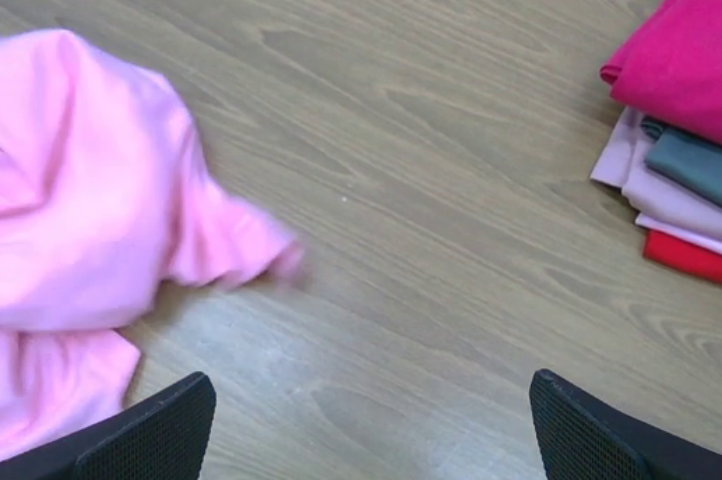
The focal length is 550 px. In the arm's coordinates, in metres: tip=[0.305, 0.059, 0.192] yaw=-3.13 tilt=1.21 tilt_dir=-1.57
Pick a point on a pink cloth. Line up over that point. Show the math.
Pink cloth: pixel (81, 197)
Where the gripper would land: (371, 449)
Gap right in the picture ≈ -0.177 m
Gap up in the picture ≈ 0.146 m
Picture right, in the arm's axes = (cos(yaw), sin(yaw)) = (cos(-3.13), sin(-3.13)) = (-1.000, -0.012)
Picture up, in the arm's axes = (-sin(yaw), cos(yaw)) = (0.012, -1.000)
Move = gap right × picture right + gap up × picture up = -0.177 × (-1.000, -0.012) + 0.146 × (0.012, -1.000) = (0.179, -0.144) m
Target = tip + move = (0.305, 0.059) + (0.179, -0.144) = (0.484, -0.085) m
Length of the move = √(0.179² + (-0.144)²) = 0.230 m
Lined up to begin with (within 0.02 m)? 0.230 ≥ 0.02, so no
